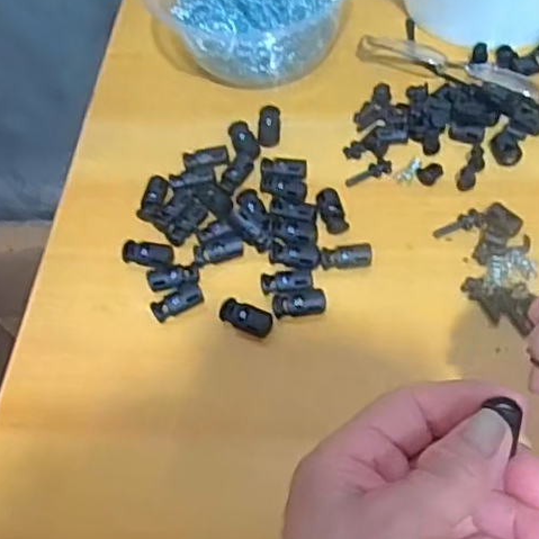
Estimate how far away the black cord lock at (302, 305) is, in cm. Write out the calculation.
Opposite edges: (271, 307), (326, 300)
Real size ≈ 2.9 cm
Apparent size = √((326 - 271)² + (307 - 300)²) = 55 px
Focal length ≈ 710 px
Depth = focal length · real size / apparent size = 710 · 2.9 / 55 = 37.4 cm
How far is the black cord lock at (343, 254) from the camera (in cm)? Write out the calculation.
Opposite edges: (320, 260), (372, 254)
Real size ≈ 2.8 cm
Apparent size = √((372 - 320)² + (260 - 254)²) = 52 px
Depth = focal length · real size / apparent size = 710 · 2.8 / 52 = 38.2 cm
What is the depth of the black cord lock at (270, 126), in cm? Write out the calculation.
Opposite edges: (269, 105), (268, 147)
Real size ≈ 2.6 cm
Apparent size = √((269 - 268)² + (147 - 105)²) = 42 px
Depth = focal length · real size / apparent size = 710 · 2.6 / 42 = 44.0 cm
